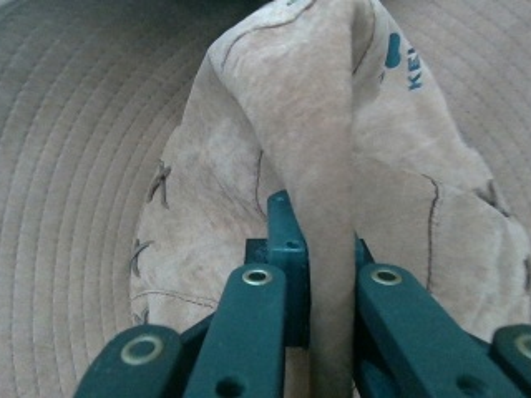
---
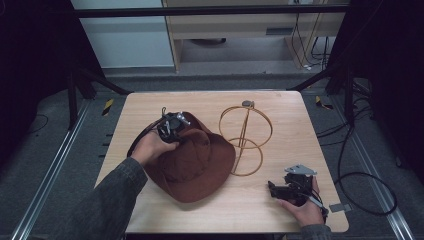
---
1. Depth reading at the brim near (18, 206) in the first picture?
Approx. 17.3 centimeters.
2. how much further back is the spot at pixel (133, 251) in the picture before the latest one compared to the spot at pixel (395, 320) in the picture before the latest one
Approx. 13.2 centimeters.
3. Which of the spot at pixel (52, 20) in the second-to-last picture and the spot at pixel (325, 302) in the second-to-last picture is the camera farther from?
The spot at pixel (52, 20) in the second-to-last picture.
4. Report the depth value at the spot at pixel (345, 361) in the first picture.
Approx. 7.9 centimeters.
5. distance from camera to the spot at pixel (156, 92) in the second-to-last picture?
Approx. 19.3 centimeters.
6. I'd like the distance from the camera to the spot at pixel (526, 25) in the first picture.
Approx. 18.6 centimeters.
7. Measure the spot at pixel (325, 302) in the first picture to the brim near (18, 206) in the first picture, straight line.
Approx. 16.3 centimeters.
